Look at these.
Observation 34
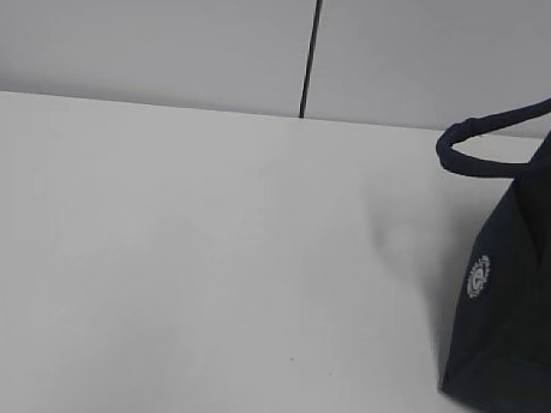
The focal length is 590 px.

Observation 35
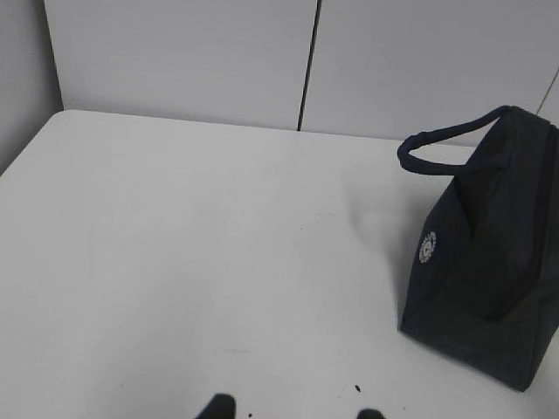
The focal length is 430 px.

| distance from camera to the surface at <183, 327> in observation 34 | 43 centimeters |
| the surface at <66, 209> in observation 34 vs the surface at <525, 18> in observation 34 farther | The surface at <525, 18> in observation 34 |
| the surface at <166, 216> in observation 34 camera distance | 51 centimeters |
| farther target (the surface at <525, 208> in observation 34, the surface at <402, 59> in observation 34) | The surface at <402, 59> in observation 34 |
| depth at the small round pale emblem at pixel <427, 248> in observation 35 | 40 centimeters |
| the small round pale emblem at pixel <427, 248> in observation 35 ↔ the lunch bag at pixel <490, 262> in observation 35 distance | 8 centimeters |
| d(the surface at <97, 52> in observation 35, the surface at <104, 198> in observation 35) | 23 centimeters |
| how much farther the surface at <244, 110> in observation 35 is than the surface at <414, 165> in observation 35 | 28 centimeters |
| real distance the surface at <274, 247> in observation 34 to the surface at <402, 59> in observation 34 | 28 centimeters |
